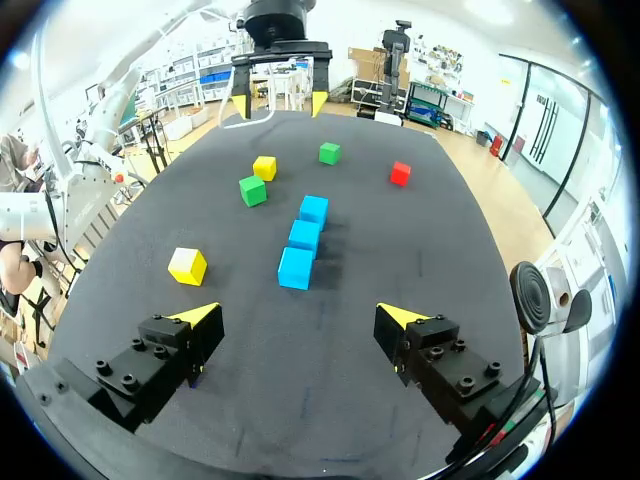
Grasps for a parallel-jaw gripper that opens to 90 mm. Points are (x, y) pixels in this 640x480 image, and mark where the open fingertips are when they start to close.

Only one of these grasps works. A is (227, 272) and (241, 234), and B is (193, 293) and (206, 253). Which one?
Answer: B

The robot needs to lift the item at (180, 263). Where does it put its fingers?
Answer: [[185, 292], [202, 252]]

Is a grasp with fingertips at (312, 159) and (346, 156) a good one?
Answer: Yes

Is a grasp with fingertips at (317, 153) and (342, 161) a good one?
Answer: Yes

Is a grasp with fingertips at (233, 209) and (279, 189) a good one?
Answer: Yes

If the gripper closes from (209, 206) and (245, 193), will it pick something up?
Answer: No

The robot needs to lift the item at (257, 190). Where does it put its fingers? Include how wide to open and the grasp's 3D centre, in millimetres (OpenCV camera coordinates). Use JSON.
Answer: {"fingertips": [[236, 201], [269, 188]], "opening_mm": 54, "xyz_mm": [-78, -55, 302]}

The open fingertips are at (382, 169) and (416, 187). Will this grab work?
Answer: Yes

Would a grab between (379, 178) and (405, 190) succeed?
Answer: No

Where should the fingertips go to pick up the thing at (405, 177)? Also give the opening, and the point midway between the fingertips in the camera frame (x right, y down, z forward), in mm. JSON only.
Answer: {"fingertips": [[386, 172], [411, 182]], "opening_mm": 51, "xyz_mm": [169, -99, 349]}

